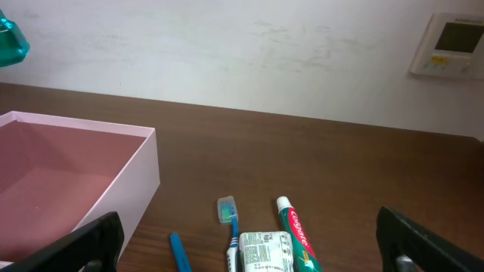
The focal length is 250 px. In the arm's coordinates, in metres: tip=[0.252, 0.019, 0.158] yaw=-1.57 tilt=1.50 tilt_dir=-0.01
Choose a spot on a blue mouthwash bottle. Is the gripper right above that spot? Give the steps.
Blue mouthwash bottle: at (13, 44)
Spot straight below the gripper: below the picture
Offset right in the picture ~ -0.223 m
Offset up in the picture ~ 0.181 m
Picture right, in the arm's axes = (cos(yaw), sin(yaw)) = (cos(-1.57), sin(-1.57)) = (0.001, -1.000)
Picture up, in the arm's axes = (-sin(yaw), cos(yaw)) = (1.000, 0.001)
Move = offset right * picture right + offset up * picture up = -0.223 * (0.001, -1.000) + 0.181 * (1.000, 0.001) = (0.181, 0.223) m
New position = tip + move = (0.252, 0.019) + (0.181, 0.223) = (0.433, 0.242) m
Length of the move = sqrt(0.181**2 + 0.223**2) = 0.287 m
Lined up (within 0.02 m)? 0.287 >= 0.02, so no
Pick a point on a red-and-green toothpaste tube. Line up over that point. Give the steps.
Red-and-green toothpaste tube: at (305, 258)
Spot straight below the gripper: below the picture
Offset right in the picture ~ 0.083 m
Offset up in the picture ~ 0.096 m
Picture right, in the arm's axes = (cos(yaw), sin(yaw)) = (cos(-1.57), sin(-1.57)) = (0.001, -1.000)
Picture up, in the arm's axes = (-sin(yaw), cos(yaw)) = (1.000, 0.001)
Move = offset right * picture right + offset up * picture up = 0.083 * (0.001, -1.000) + 0.096 * (1.000, 0.001) = (0.096, -0.083) m
New position = tip + move = (0.252, 0.019) + (0.096, -0.083) = (0.348, -0.064) m
Length of the move = sqrt(0.096**2 + (-0.083)**2) = 0.127 m
Lined up to begin with (within 0.02 m)? 0.127 >= 0.02, so no
